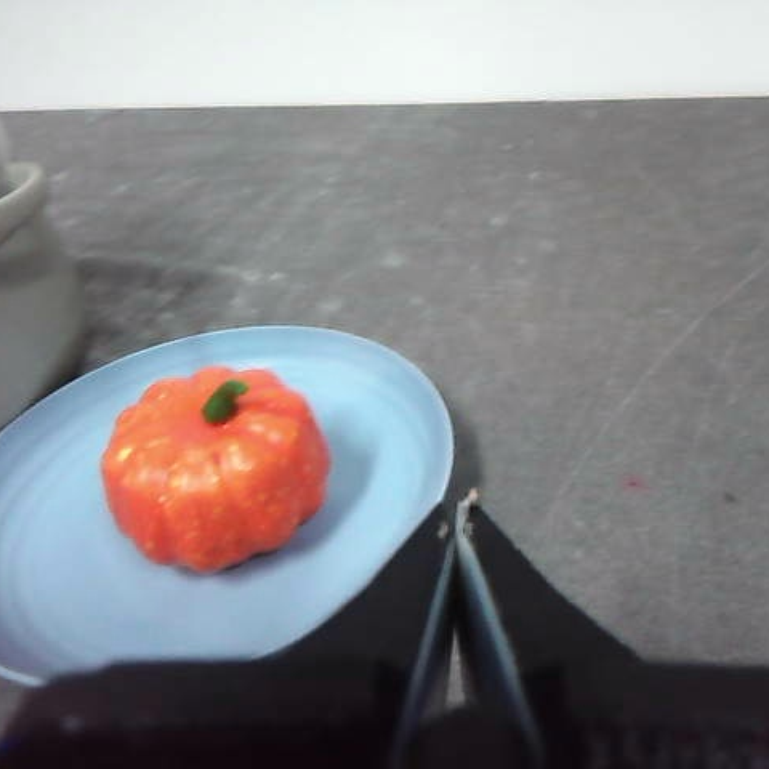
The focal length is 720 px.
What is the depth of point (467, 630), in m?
0.106
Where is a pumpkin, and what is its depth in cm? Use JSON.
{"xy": [215, 468], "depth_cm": 24.5}
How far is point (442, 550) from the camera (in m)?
0.107
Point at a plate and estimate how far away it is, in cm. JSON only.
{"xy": [29, 561], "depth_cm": 28.2}
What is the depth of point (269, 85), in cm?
76.9
